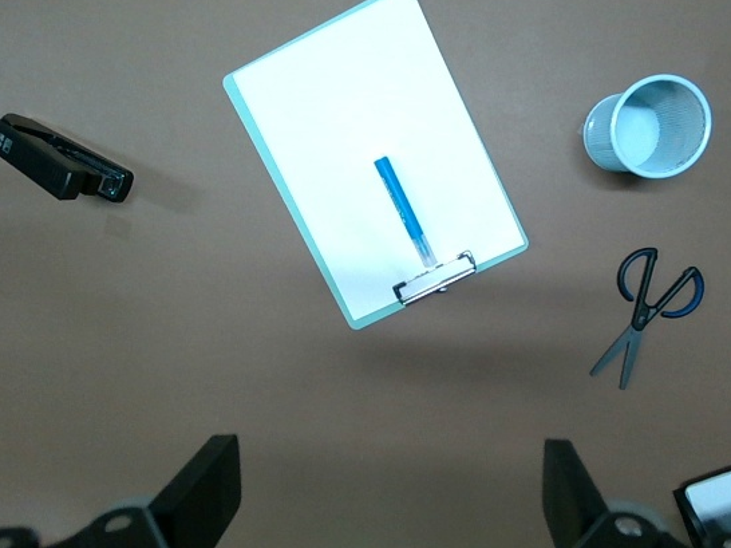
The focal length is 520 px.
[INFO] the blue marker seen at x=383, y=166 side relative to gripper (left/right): left
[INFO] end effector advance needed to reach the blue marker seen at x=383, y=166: 40 cm
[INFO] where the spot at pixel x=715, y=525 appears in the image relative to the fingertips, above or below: below
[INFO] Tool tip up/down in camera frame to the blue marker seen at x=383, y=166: up
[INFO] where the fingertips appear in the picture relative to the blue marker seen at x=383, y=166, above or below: below
